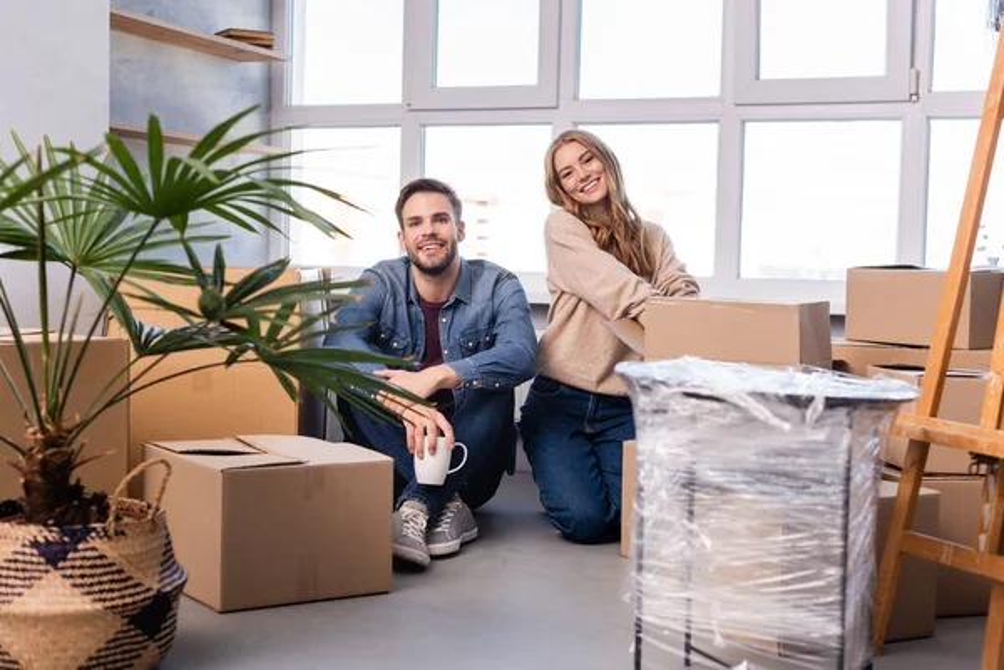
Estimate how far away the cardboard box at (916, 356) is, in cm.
258.0
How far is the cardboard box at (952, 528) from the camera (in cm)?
237.9
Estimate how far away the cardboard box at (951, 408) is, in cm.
234.0
